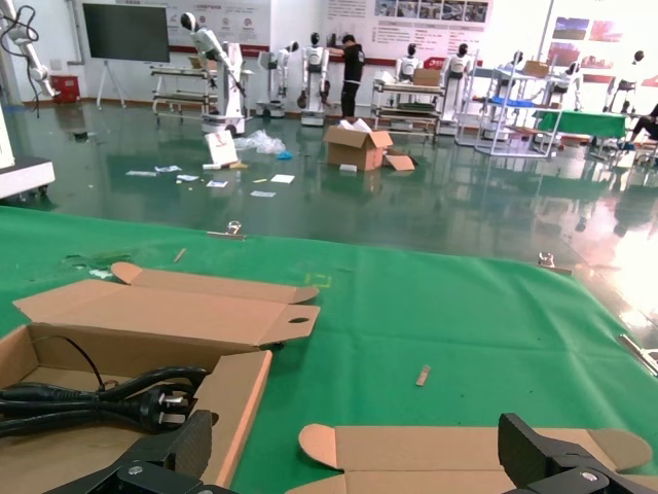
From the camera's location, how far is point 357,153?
4157 mm

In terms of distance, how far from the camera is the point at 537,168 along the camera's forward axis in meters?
4.554

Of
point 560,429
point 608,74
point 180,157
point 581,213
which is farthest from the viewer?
point 608,74

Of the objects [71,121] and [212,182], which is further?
[71,121]

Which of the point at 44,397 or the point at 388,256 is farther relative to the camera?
the point at 388,256

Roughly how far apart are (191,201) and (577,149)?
5081 mm

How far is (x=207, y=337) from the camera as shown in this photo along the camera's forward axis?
39.7 centimetres

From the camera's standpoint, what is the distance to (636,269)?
252.2cm

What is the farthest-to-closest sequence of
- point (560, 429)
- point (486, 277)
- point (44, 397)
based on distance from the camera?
1. point (486, 277)
2. point (560, 429)
3. point (44, 397)

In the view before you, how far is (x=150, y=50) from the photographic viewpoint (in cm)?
538.6

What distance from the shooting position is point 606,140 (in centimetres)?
515.8

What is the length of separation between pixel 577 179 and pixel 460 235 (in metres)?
2.299

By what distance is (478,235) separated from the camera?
292.6 centimetres

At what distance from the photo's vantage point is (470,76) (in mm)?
5136

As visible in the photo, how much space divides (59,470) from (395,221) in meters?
2.861

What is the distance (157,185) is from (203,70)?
7.475 ft

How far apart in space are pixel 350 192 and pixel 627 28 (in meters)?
4.225

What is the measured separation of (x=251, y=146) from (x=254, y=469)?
4.529 metres

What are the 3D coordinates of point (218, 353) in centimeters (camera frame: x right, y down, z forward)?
(-11.0, 10.1, 39.2)

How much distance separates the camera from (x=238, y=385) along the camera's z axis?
0.340 metres

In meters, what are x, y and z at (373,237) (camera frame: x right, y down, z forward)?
(0.295, -0.086, 2.804)

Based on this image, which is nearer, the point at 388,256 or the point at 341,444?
the point at 341,444

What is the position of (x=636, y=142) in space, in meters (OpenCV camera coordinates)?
(3.769, -1.319, 4.907)
